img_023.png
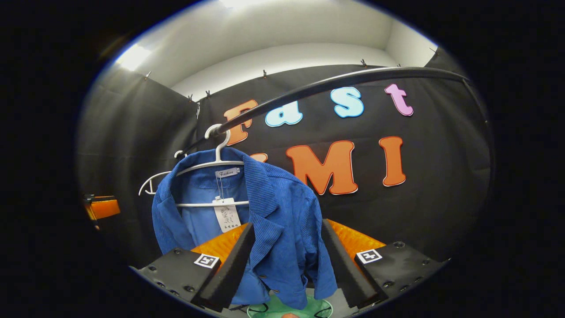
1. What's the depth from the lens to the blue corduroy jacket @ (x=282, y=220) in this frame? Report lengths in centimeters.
26.6
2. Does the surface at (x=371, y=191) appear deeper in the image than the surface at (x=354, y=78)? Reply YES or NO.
YES
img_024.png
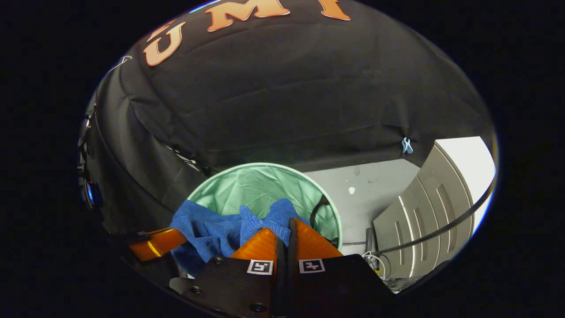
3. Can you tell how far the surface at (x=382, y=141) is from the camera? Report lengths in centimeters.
86.4
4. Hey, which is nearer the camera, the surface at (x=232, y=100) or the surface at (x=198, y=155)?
surface at (x=232, y=100)
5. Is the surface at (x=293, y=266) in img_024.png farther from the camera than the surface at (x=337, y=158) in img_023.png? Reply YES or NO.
NO
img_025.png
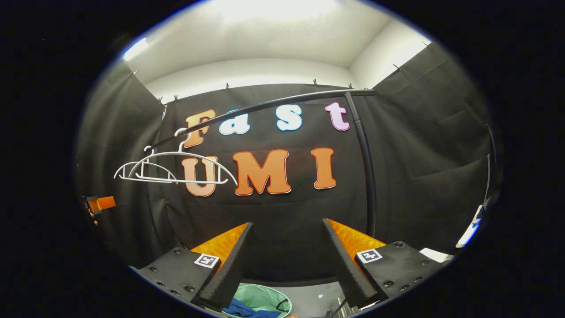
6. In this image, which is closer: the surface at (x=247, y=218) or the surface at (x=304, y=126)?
surface at (x=247, y=218)
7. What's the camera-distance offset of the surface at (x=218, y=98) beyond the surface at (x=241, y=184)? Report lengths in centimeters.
17.2
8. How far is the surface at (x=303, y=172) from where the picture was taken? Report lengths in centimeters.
94.1
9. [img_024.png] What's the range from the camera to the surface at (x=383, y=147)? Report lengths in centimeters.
91.0
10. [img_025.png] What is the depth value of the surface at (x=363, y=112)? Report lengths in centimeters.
116.4
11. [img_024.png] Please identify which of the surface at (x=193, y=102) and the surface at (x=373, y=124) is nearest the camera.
surface at (x=193, y=102)
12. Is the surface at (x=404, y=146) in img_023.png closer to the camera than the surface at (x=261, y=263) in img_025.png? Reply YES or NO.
YES
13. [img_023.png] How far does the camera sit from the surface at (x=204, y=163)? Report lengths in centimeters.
27.7
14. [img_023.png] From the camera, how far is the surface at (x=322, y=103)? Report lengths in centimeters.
80.5
